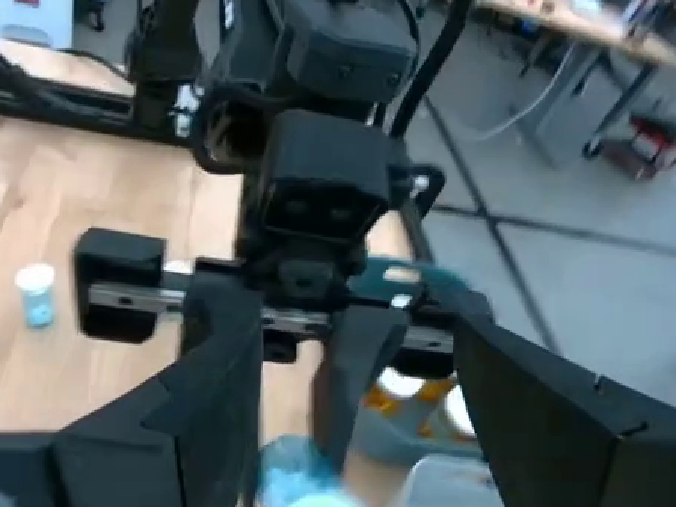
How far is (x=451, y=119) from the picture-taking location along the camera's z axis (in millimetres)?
3074

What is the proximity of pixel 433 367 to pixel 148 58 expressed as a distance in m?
0.49

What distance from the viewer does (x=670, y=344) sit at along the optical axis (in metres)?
2.20

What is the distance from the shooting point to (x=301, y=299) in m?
0.21

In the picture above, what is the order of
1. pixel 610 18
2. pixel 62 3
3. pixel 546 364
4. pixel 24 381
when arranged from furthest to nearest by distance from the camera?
pixel 610 18 → pixel 62 3 → pixel 24 381 → pixel 546 364

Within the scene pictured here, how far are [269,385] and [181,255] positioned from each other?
0.18 m

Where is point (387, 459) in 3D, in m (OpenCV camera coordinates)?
(0.043, 0.183, 0.439)

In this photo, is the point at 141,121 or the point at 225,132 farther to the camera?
the point at 141,121

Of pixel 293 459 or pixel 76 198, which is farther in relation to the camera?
pixel 76 198

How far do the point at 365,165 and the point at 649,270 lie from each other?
287.8cm

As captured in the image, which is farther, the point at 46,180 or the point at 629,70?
the point at 629,70

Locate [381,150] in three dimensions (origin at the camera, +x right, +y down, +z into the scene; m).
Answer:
(0.016, -0.040, 0.190)

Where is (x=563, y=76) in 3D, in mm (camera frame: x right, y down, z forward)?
(1340, -1058, 2975)

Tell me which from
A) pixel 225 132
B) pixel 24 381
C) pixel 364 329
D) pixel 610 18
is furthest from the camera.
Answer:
pixel 610 18

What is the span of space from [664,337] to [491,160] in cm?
123.2

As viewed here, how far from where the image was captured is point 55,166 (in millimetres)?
560

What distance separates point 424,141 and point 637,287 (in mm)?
1287

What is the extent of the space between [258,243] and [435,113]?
3038 millimetres

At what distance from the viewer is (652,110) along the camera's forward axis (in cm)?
328.1

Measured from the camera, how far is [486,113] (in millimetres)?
3304

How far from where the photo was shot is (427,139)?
9.090ft

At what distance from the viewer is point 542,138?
10.813ft

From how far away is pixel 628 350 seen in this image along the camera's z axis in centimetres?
207.3
